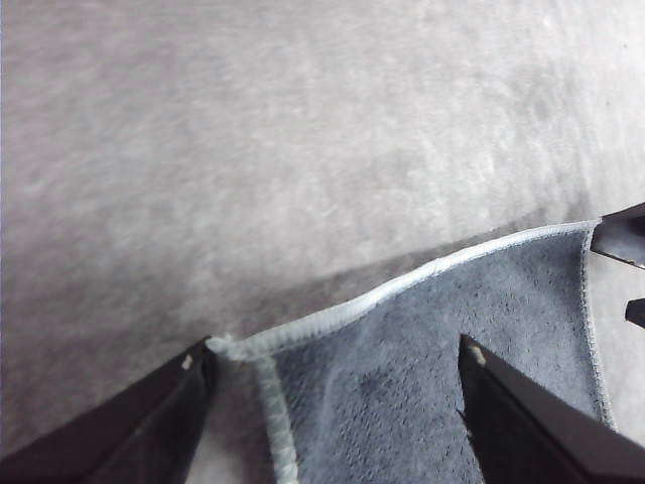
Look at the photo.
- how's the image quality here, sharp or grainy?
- It's soft and grainy, with the top right washed out by bright light.
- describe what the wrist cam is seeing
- A dark grey cloth with pale edging lies on a grey-brown surface, with dark gripper parts at the bottom and right edges.
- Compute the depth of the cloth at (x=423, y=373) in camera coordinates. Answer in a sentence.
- In this image, the depth of the cloth at (x=423, y=373) is roughly 18.5 centimetres.
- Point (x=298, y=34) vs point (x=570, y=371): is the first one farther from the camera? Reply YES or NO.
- NO.
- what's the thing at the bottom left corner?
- a dark, blurry gripper finger
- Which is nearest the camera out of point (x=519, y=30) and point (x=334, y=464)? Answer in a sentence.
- Looking at point (x=519, y=30) and point (x=334, y=464), what sits nearer the lens is point (x=334, y=464).
